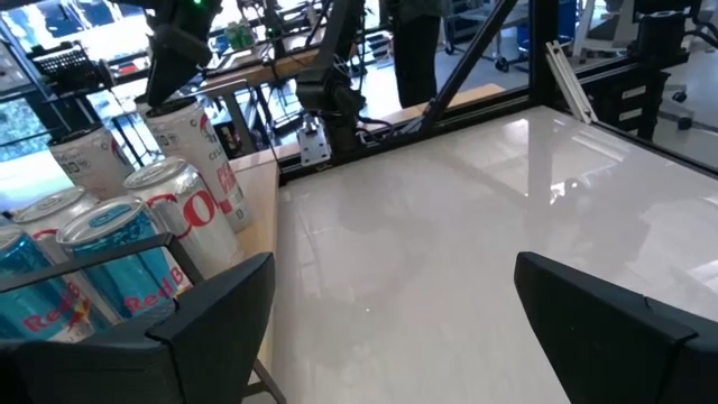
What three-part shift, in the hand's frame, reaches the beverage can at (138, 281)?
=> left by 153 mm, down by 68 mm and forward by 102 mm
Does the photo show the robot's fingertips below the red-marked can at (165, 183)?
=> yes
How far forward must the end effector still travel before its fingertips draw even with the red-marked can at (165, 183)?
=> 195 mm
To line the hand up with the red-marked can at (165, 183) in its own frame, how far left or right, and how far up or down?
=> left by 177 mm and down by 31 mm
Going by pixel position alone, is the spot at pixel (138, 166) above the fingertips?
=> yes
